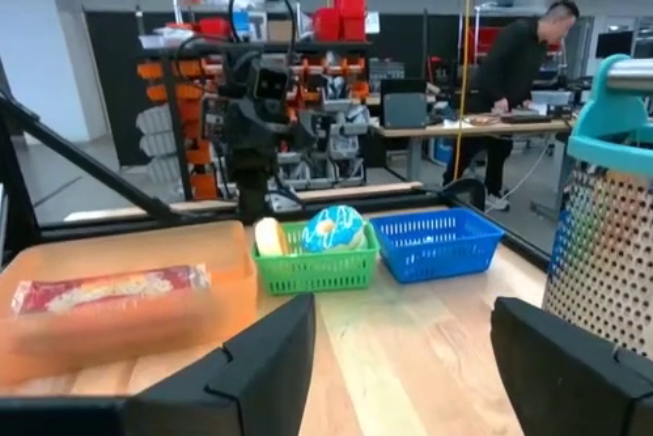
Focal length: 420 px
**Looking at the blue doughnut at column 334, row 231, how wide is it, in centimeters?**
7.6 centimeters

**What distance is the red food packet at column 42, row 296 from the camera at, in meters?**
0.426 meters

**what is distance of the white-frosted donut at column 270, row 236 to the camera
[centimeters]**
51.1 centimeters

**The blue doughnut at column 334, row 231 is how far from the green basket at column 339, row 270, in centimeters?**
4.8 centimeters

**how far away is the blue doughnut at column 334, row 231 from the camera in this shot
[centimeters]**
51.3 centimeters

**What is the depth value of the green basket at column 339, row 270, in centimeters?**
51.0 centimeters

